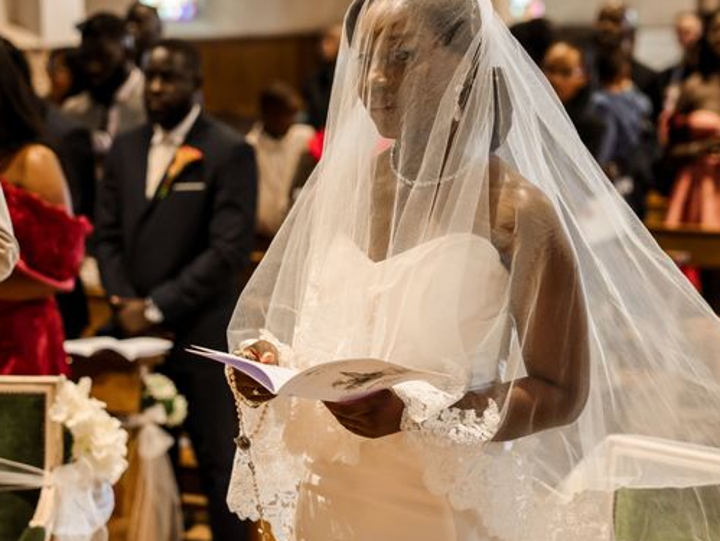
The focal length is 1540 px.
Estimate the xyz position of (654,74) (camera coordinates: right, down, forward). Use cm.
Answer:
(202, -135, 1059)

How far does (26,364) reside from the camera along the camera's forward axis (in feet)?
13.9

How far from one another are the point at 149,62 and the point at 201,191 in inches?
18.1

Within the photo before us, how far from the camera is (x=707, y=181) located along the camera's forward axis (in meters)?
7.63

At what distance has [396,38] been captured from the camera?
2570 millimetres

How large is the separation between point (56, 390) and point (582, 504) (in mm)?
1445

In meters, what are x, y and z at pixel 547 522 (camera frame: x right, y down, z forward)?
(0.34, 0.45, 2.76)

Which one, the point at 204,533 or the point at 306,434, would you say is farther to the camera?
the point at 204,533

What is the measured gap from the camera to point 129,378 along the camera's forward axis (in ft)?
15.7

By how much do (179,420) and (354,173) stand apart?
216cm

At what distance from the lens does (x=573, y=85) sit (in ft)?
21.4

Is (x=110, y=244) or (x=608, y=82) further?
(x=608, y=82)

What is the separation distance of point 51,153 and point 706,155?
13.5 ft

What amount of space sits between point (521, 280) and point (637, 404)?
1.91 feet

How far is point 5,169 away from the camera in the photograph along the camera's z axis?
4196 mm

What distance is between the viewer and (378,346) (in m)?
2.64

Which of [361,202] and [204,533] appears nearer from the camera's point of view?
[361,202]

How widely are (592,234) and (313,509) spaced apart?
74 centimetres

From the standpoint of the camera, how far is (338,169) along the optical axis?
2854 millimetres

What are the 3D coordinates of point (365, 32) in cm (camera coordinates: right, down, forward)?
(1, -40, 262)

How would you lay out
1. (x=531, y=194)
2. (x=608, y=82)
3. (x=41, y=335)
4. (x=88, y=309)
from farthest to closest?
1. (x=608, y=82)
2. (x=88, y=309)
3. (x=41, y=335)
4. (x=531, y=194)

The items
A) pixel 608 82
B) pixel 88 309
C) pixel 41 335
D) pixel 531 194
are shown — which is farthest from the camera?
pixel 608 82

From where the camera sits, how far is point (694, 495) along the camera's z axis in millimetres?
3017
